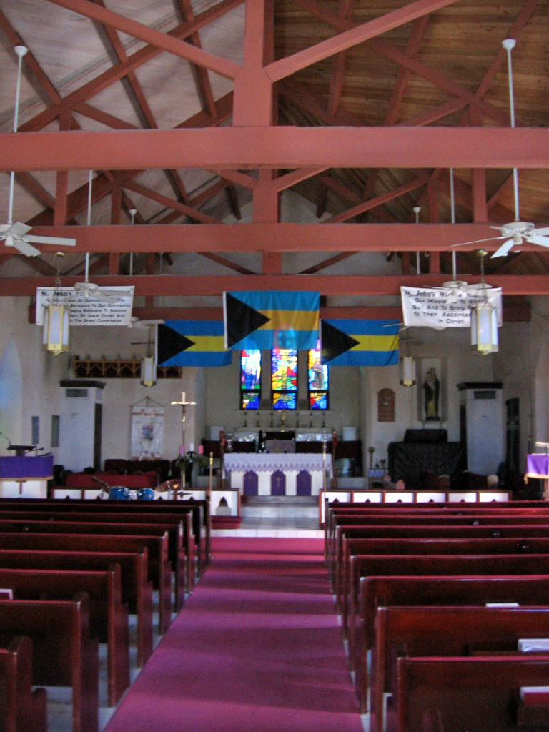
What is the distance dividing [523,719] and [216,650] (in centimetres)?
282

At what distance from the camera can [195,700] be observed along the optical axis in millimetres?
3678

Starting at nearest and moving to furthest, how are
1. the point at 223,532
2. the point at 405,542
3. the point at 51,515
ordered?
the point at 405,542, the point at 51,515, the point at 223,532

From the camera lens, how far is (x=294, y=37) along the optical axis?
33.3 feet

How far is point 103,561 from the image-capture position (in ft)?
13.7

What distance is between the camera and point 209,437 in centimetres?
1850

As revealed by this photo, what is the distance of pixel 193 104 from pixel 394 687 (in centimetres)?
1059

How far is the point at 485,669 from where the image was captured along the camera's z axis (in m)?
2.14

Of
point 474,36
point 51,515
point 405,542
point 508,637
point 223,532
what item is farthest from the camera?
point 223,532

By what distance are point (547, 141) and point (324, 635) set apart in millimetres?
4290

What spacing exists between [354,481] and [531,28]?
1143cm

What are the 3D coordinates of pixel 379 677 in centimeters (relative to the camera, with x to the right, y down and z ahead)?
(47, 140, 298)

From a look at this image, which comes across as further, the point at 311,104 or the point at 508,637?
the point at 311,104

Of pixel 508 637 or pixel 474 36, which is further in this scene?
pixel 474 36

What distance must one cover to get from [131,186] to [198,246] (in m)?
3.59

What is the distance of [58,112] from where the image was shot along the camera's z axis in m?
8.92

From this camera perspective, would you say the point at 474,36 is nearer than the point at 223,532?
Yes

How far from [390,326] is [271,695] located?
362 inches

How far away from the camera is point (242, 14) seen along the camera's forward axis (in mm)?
9406

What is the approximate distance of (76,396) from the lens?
53.3 ft

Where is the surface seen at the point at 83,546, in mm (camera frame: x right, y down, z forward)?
(-1370, 1293, 4754)

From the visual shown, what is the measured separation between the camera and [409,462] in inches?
619

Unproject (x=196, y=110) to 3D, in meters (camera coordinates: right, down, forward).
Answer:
(-1.34, -4.40, 11.42)
